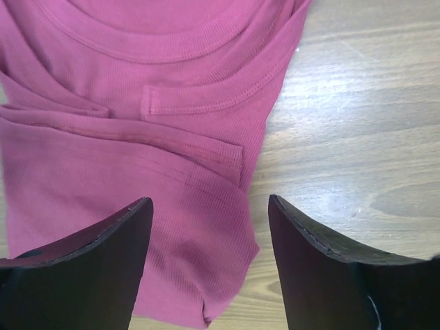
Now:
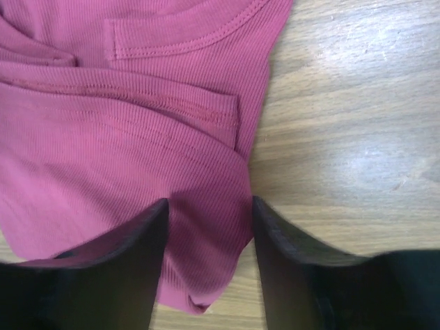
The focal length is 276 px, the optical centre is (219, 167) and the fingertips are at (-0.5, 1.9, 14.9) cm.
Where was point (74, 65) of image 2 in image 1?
[110, 116]
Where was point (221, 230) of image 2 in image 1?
[231, 249]
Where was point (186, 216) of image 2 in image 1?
[201, 238]
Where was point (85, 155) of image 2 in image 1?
[114, 189]
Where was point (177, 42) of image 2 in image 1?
[198, 105]
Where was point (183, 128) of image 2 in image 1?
[201, 169]
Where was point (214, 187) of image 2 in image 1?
[225, 215]
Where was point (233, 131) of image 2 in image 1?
[239, 172]
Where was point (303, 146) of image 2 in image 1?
[288, 184]
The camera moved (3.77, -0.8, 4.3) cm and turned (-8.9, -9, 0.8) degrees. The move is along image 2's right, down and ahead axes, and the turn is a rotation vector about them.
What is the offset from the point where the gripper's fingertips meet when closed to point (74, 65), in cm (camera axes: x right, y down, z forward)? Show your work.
Match in image 1: (110, 116)
Lens distortion: small
Without the rotation = (110, 116) rotated by (8.9, 9, -0.8) degrees = (153, 75)
Disparity in x = 153 - 74 = 79 px
Pixels from centre = 153 - 219 = -66 px
Depth = (focal length · move right - pixels from centre · move ahead) / disparity = (276 · 3.77 - (-66) · 4.3) / 79 = (1040.52 - (-283.8)) / 79 = 1324.32 / 79 = 16.8 cm
Right of the camera = (x - centre x) · depth / focal length = (74 - 219) · 16.8 / 276 = -8.8 cm
Down from the camera = (y - centre y) · depth / focal length = (65 - 167) · 16.8 / 276 = -6.2 cm
From the fingertips = (right, down, depth) - fingertips = (-8.8, -6.2, 16.8) - (-0.5, 1.9, 14.9) = (-8.3, -8.1, 1.9) cm
If I closed now, would that point be between the fingertips? no
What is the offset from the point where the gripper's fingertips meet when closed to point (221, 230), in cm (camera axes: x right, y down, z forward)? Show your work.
Match in image 1: (231, 249)
Lens distortion: small
Without the rotation = (231, 249) rotated by (8.9, 9, -0.8) degrees = (275, 205)
Disparity in x = 275 - 221 = 54 px
Pixels from centre = 275 - 219 = 56 px
Depth = (focal length · move right - pixels from centre · move ahead) / disparity = (276 · 3.77 - 56 · 4.3) / 54 = (1040.52 - 240.8) / 54 = 799.72 / 54 = 14.8 cm
Right of the camera = (x - centre x) · depth / focal length = (221 - 219) · 14.8 / 276 = 0.1 cm
Down from the camera = (y - centre y) · depth / focal length = (230 - 167) · 14.8 / 276 = 3.4 cm
From the fingertips = (right, down, depth) - fingertips = (0.1, 3.4, 14.8) - (-0.5, 1.9, 14.9) = (0.6, 1.5, -0.1) cm
If I closed now, would that point be between the fingertips? yes
